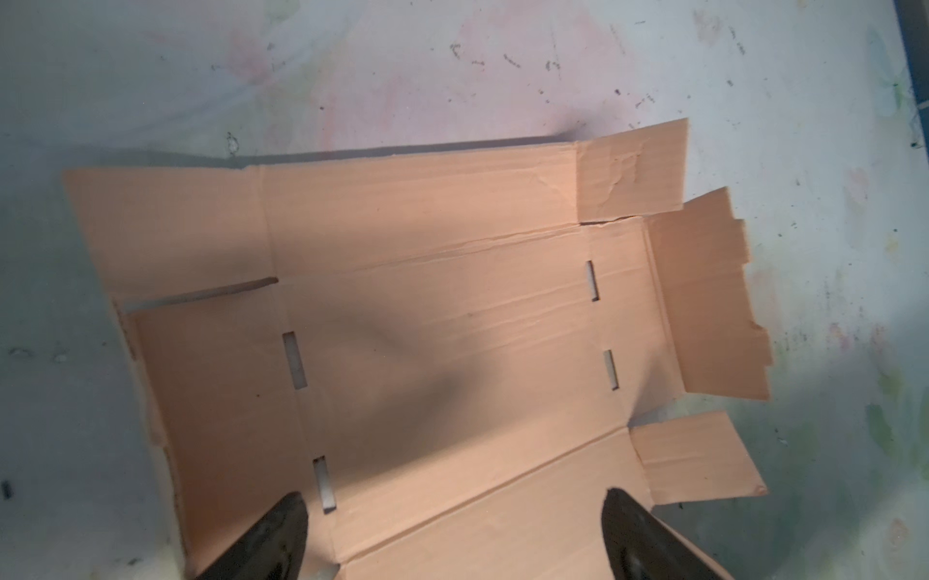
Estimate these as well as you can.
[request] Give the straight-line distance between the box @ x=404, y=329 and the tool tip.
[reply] 0.066 meters.
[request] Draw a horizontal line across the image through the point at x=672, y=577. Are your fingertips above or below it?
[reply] Above.
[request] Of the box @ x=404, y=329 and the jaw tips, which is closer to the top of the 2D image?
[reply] The box @ x=404, y=329.
